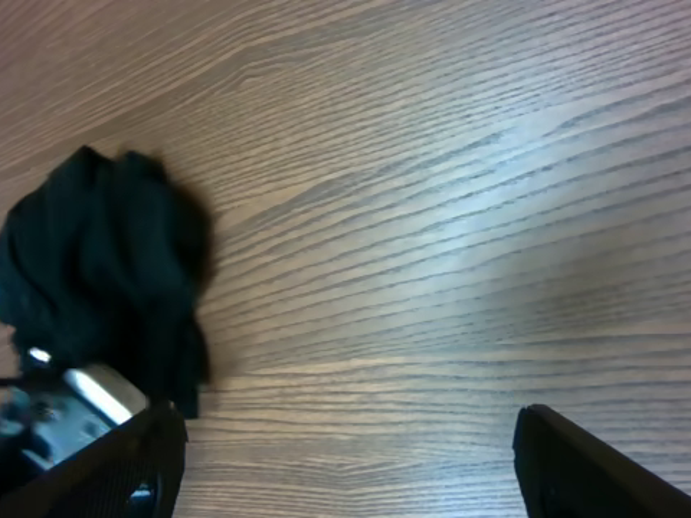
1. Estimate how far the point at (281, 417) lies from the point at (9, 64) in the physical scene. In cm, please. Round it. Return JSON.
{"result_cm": 39}
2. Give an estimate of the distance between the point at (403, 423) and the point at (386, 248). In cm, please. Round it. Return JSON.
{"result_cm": 12}
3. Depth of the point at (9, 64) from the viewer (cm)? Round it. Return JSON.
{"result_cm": 41}
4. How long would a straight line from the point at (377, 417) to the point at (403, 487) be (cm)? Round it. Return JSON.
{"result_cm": 5}
